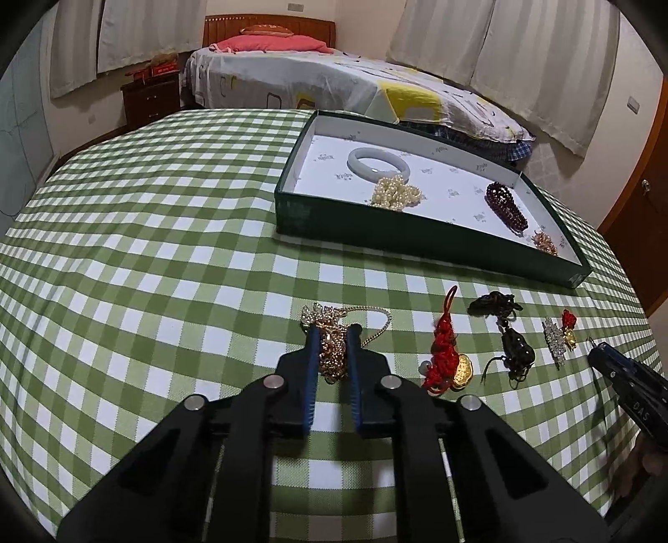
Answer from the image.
What is the distance between the camera and the spot at x=451, y=230?
Answer: 6.3 inches
What's the camera depth reading for the spot at x=329, y=390?
Answer: 4.5 inches
Of the spot at x=258, y=125 and the spot at x=154, y=164, which one is farther from the camera?
Answer: The spot at x=258, y=125
Depth-wise, the spot at x=391, y=416 or the spot at x=187, y=192: which comes first?
Answer: The spot at x=391, y=416
